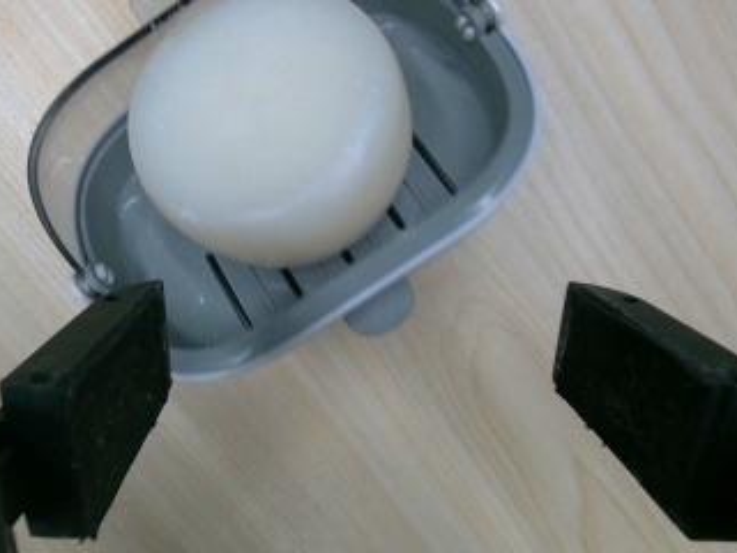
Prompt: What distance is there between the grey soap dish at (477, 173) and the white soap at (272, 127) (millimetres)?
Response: 76

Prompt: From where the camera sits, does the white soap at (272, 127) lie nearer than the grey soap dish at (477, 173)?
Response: Yes

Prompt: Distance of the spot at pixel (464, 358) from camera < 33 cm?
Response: Yes

